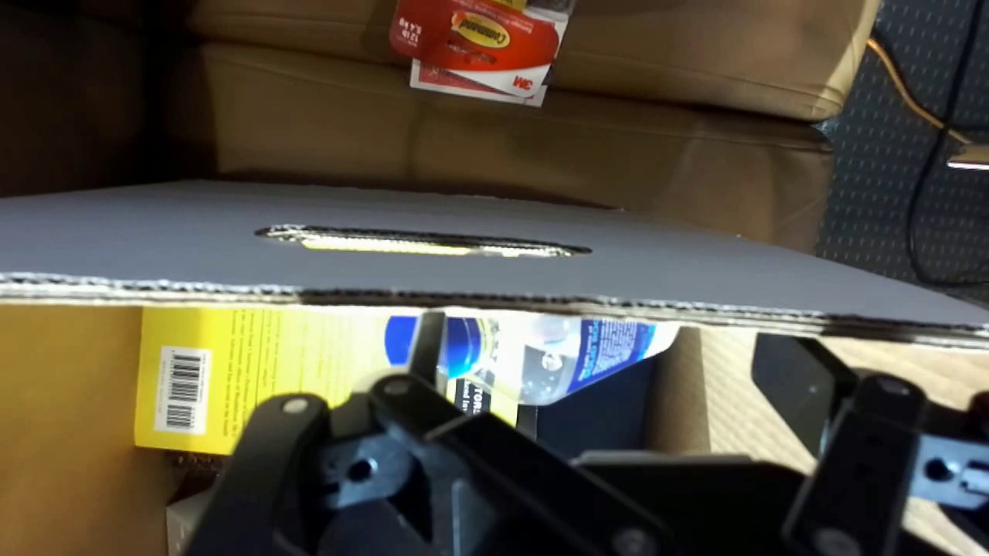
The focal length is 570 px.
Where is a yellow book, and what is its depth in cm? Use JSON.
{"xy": [228, 357], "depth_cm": 31.0}
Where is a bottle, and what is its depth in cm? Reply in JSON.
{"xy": [530, 356], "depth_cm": 22.2}
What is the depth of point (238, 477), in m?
0.090
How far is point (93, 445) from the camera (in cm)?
27.5
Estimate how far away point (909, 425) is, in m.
0.102
